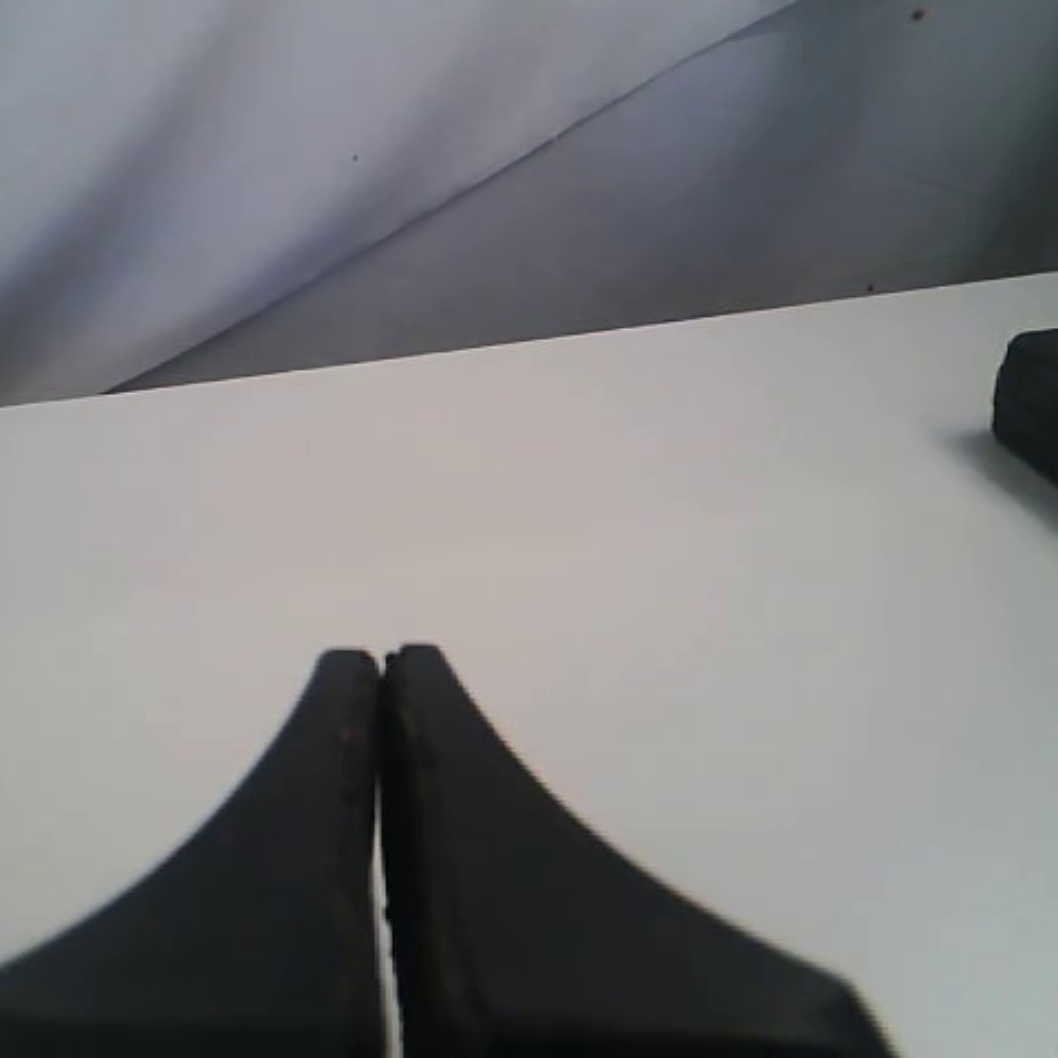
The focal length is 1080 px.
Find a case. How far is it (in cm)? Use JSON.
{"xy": [1048, 406], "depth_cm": 50.2}
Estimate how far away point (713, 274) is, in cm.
105.0
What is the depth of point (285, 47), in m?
0.88
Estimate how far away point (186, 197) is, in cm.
91.3
